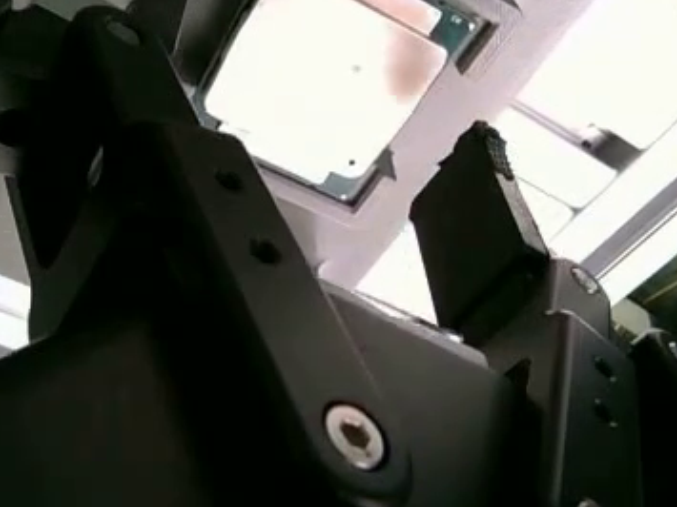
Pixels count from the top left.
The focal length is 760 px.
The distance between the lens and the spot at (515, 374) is 108 mm.
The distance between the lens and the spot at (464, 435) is 89 mm.
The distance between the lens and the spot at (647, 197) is 218 mm.
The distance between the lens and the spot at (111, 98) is 98 mm.
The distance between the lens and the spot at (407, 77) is 164 mm.
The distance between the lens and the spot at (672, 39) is 188 mm.
